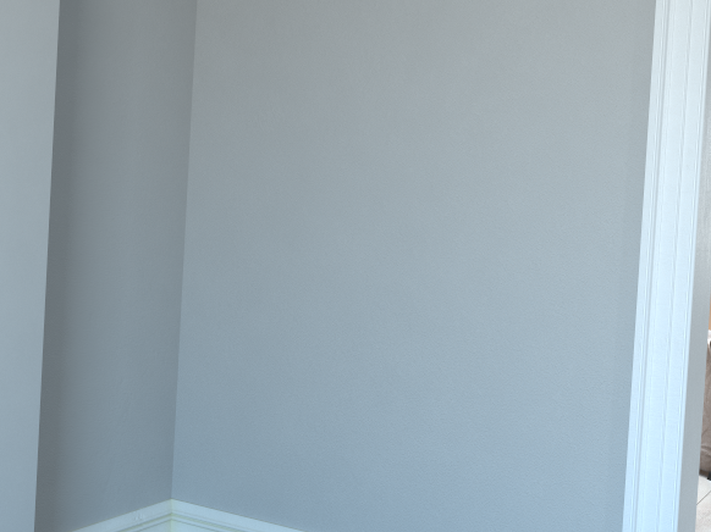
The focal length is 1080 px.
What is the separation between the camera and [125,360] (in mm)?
3428

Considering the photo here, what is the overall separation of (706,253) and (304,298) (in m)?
1.20

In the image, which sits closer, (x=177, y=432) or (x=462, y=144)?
(x=462, y=144)

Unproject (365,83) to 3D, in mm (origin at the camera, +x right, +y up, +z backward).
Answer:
(31, 557, -3291)

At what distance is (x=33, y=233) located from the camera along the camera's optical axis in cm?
266

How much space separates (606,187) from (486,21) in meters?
0.59

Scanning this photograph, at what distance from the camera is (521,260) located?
3.07 meters

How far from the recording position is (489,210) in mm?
3110

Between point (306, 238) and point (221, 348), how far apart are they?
490 mm

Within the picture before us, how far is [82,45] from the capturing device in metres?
3.14

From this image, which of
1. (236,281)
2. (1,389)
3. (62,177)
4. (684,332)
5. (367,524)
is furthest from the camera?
(236,281)

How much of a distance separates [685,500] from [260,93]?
5.75 ft

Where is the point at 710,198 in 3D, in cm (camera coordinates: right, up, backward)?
(94, 18, -294)

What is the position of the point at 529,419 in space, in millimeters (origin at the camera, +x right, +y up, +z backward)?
(484, -426, -3068)

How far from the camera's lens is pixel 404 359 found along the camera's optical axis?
3251 millimetres

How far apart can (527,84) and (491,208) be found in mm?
360

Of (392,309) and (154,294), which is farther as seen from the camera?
(154,294)

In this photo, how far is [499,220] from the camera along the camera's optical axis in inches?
122

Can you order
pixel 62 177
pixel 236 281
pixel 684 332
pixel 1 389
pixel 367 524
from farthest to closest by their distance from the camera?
pixel 236 281
pixel 367 524
pixel 62 177
pixel 684 332
pixel 1 389

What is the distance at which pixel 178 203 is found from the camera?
360cm

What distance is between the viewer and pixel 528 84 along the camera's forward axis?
9.98 feet

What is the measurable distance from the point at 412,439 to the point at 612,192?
0.94 metres

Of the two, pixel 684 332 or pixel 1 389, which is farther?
pixel 684 332
